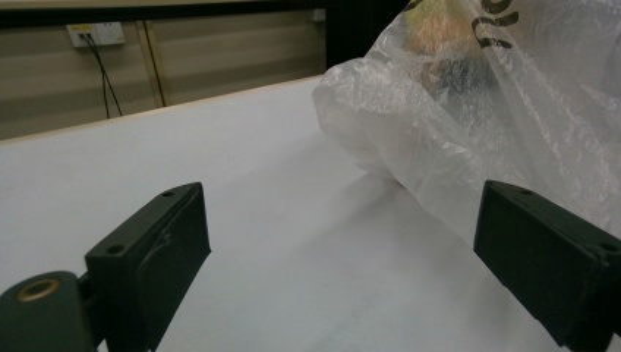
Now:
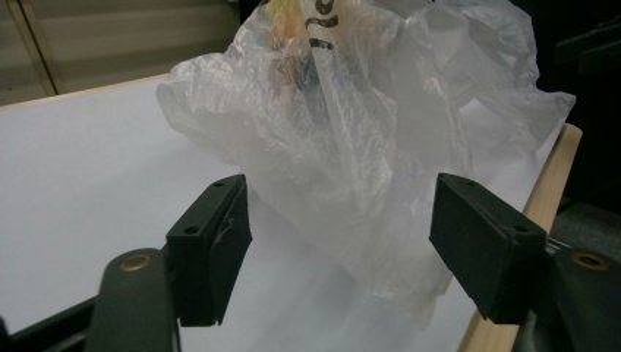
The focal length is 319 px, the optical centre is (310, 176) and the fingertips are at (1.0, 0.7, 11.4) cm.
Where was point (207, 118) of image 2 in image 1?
[369, 118]
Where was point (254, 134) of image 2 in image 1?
[424, 135]
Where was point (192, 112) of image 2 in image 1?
[354, 112]
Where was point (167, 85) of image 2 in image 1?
[328, 86]
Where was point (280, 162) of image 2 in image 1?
[454, 165]
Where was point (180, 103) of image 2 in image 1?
[341, 103]
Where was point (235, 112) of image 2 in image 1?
[402, 112]
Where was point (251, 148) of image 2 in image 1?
[416, 150]
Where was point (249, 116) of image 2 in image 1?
[419, 117]
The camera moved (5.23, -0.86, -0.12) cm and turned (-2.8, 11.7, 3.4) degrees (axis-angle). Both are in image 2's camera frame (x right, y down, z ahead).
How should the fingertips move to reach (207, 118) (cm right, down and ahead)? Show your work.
In image 1: (369, 118)
Lens distortion: small
Corrected for the turn = (369, 118) rotated by (2.8, -11.7, -3.4) degrees = (300, 101)
Disparity in x = 300 - 207 = 93 px
Pixels from centre = 300 - 310 = -10 px
Depth = (focal length · move right - pixels from centre · move ahead) / disparity = (319 · 5.23 - (-10) · (-0.12)) / 93 = (1668.37 - 1.2) / 93 = 1667.17 / 93 = 17.9 cm
Right of the camera = (x - centre x) · depth / focal length = (207 - 310) · 17.9 / 319 = -5.8 cm
Down from the camera = (y - centre y) · depth / focal length = (118 - 176) · 17.9 / 319 = -3.3 cm
Offset = (right, down, depth) - fingertips = (-5.8, -3.3, 17.9) - (1.0, 0.7, 11.4) = (-6.8, -4.0, 6.5) cm
Would the fingertips close on that exact spot? no
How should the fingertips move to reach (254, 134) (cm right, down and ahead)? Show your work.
In image 1: (424, 135)
Lens distortion: small
Corrected for the turn = (424, 135) rotated by (2.8, -11.7, -3.4) degrees = (352, 117)
Disparity in x = 352 - 254 = 98 px
Pixels from centre = 352 - 310 = 42 px
Depth = (focal length · move right - pixels from centre · move ahead) / disparity = (319 · 5.23 - 42 · (-0.12)) / 98 = (1668.37 - (-5.04)) / 98 = 1673.41 / 98 = 17.1 cm
Right of the camera = (x - centre x) · depth / focal length = (254 - 310) · 17.1 / 319 = -3.0 cm
Down from the camera = (y - centre y) · depth / focal length = (134 - 176) · 17.1 / 319 = -2.3 cm
Offset = (right, down, depth) - fingertips = (-3.0, -2.3, 17.1) - (1.0, 0.7, 11.4) = (-4.0, -3.0, 5.7) cm
Would the fingertips close on that exact spot? no
